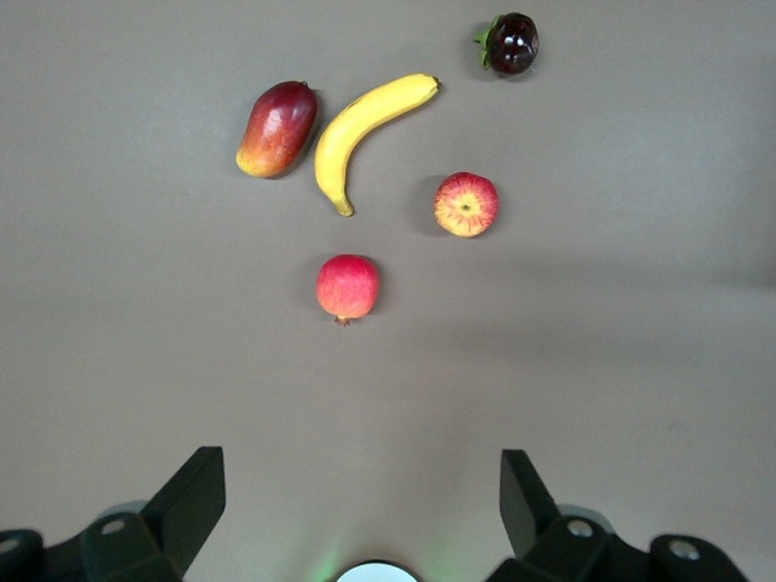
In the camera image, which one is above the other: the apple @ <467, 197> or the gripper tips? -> The apple @ <467, 197>
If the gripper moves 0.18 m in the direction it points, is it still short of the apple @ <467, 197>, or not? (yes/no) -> Yes
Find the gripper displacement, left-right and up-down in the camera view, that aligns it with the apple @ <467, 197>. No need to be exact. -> Right by 0.09 m / up by 0.14 m
